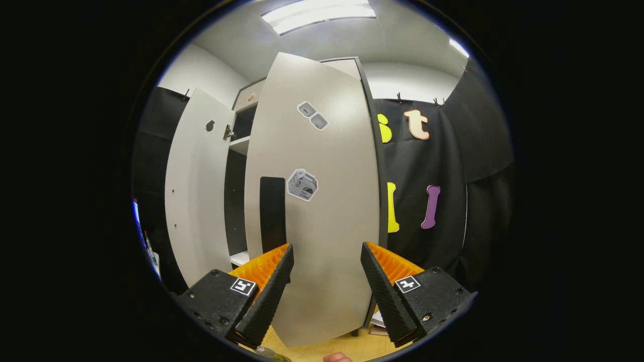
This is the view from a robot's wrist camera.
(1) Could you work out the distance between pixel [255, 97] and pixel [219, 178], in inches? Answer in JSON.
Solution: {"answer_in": 14.5}
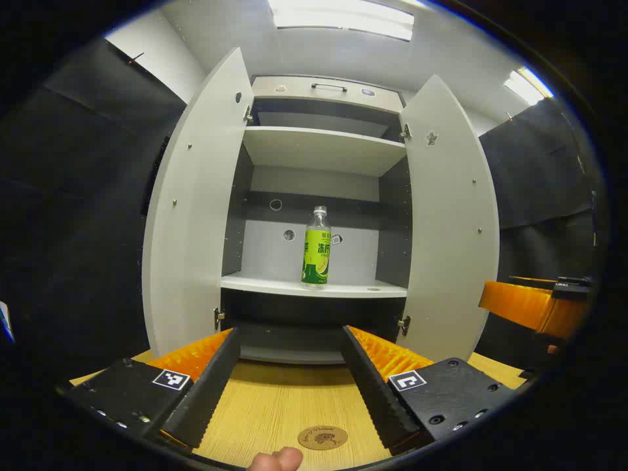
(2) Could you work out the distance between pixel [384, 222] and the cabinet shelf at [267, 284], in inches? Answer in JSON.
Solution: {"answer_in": 17.5}
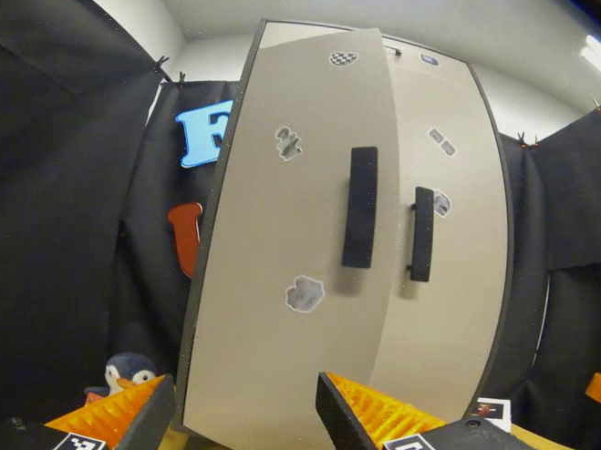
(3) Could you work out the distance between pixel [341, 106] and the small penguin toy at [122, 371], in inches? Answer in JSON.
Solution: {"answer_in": 26.4}
